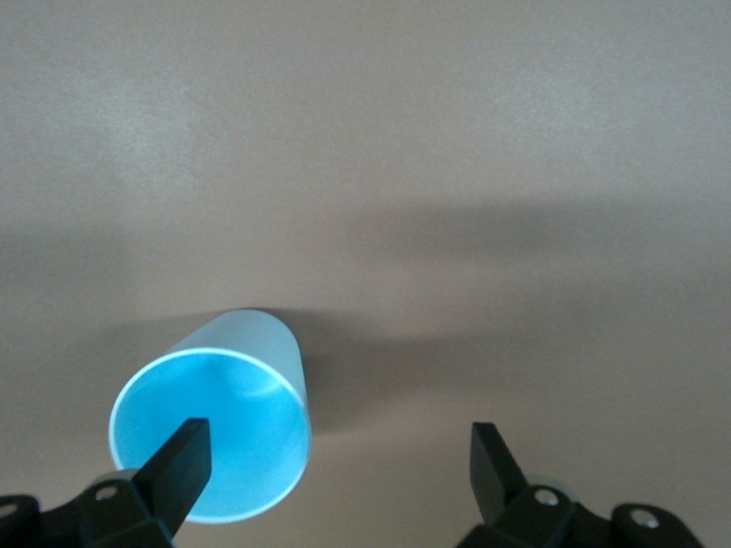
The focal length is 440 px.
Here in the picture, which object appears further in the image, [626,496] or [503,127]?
[626,496]

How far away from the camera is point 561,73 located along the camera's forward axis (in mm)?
230

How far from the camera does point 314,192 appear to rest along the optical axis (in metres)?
0.235

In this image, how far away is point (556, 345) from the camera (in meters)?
0.267

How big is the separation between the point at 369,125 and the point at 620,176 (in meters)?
0.143

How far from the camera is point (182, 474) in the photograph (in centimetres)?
13.0

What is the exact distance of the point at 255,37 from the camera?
0.215 m

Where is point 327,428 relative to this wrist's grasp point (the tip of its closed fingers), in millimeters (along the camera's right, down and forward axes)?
(-15, 28, 103)

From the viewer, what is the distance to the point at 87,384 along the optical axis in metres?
0.249

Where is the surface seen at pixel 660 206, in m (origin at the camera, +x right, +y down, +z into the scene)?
(0.167, -0.042, 0.251)

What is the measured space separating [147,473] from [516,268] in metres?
0.206

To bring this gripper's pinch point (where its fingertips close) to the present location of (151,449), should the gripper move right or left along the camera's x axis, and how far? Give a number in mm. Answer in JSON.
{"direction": "left", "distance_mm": 83}

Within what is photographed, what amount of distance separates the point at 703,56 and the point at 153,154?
292mm

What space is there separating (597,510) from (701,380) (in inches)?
4.35

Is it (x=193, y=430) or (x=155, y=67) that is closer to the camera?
(x=193, y=430)

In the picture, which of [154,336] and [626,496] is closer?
[154,336]

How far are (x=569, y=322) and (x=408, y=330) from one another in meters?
0.097

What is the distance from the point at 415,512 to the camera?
0.287 meters

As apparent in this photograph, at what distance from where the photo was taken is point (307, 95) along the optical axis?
0.223 meters

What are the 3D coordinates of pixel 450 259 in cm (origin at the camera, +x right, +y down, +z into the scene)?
(4.6, -1.1, 24.9)

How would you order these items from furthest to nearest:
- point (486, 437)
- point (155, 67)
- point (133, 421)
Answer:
point (155, 67) → point (133, 421) → point (486, 437)

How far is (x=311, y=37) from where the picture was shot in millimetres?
217

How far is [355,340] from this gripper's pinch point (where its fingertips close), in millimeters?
95

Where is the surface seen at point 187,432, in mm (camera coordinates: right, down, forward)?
(-57, 48, 139)

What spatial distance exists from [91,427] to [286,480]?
0.476 ft

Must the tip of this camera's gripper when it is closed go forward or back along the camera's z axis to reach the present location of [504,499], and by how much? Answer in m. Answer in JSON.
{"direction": "back", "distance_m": 0.051}

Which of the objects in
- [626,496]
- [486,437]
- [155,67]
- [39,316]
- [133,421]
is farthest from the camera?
[626,496]
